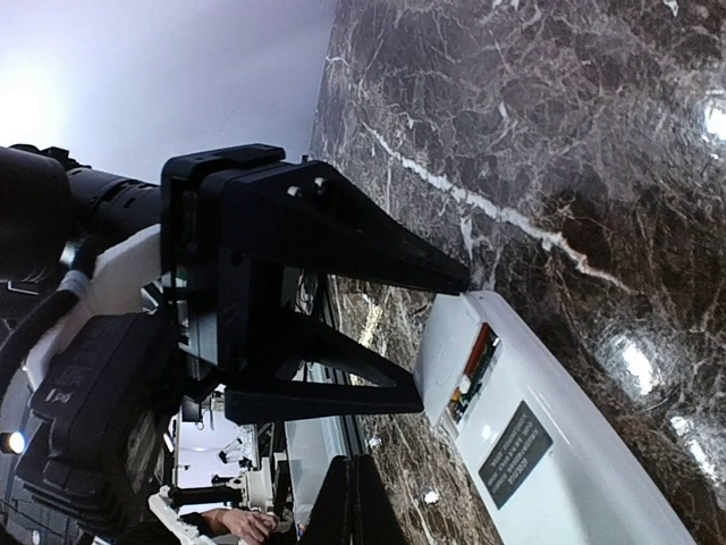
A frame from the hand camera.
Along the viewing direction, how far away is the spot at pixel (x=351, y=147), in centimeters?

Approximately 35.7 centimeters.

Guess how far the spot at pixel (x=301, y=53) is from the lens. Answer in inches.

Looks like 20.4 inches.

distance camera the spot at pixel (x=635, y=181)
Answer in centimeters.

It's about 8.3 centimeters away.

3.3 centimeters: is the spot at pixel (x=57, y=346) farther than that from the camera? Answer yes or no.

yes

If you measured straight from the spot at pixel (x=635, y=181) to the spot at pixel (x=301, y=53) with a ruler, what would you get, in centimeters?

I get 55.3 centimeters.

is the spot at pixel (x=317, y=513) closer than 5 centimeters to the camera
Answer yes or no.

no

